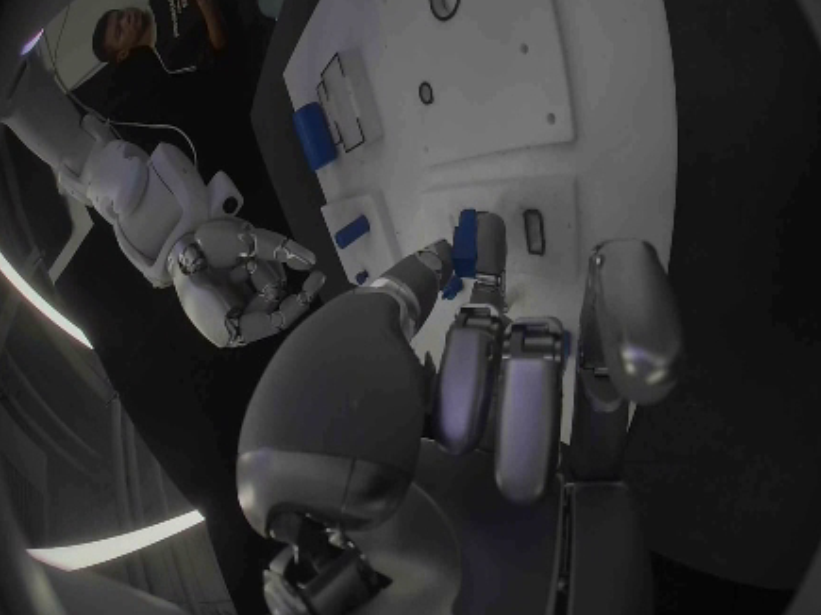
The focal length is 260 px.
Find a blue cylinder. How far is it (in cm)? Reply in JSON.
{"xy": [310, 123], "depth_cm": 23.2}
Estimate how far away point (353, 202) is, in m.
0.265
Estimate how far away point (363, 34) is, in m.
0.161
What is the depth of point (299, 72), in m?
0.242
